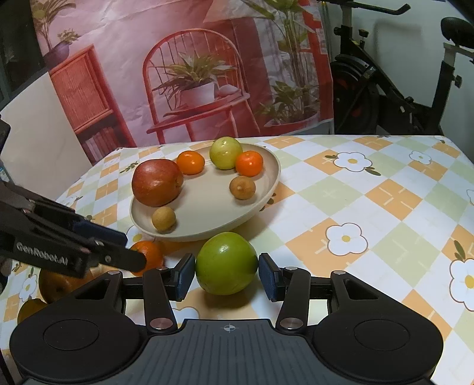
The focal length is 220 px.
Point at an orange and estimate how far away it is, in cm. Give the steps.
Pixel: (249, 163)
Endpoints: (235, 162), (263, 164)
Size in the image = √((263 − 235)² + (164 − 162)²) = 28 px
Actual size ≈ 3.7 cm
Distance = focal length × actual size ÷ size in the image = 220 × 3.7 ÷ 28 = 29.1 cm
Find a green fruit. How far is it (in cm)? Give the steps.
Pixel: (226, 261)
Endpoints: (202, 288), (248, 242)
Size in the image = √((248 − 202)² + (288 − 242)²) = 65 px
Actual size ≈ 4.3 cm
Distance = focal length × actual size ÷ size in the image = 220 × 4.3 ÷ 65 = 14.6 cm
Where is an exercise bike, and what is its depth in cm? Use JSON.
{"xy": [361, 108], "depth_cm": 95.1}
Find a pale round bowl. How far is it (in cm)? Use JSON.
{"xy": [206, 209], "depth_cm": 26.3}
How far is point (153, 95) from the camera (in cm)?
75.1
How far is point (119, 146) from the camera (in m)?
0.798
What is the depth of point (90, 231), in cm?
18.2
